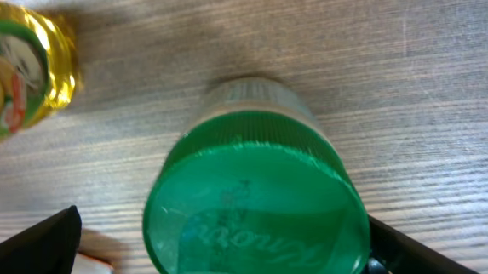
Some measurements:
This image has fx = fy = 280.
Question: How big is the sideways gap from the hand to the yellow bottle at 9,76, and which way in cm? Return JSON. Positive means right.
Answer: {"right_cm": -8.5}

Question: The yellow bottle at 9,76 - up or down from the gripper axis in the wrist image? Return JSON.
Answer: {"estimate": "up"}

Question: The yellow bottle at 9,76 — how far ahead of the fingertips along the approach axis in cm? Return JSON.
Answer: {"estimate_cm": 4.0}

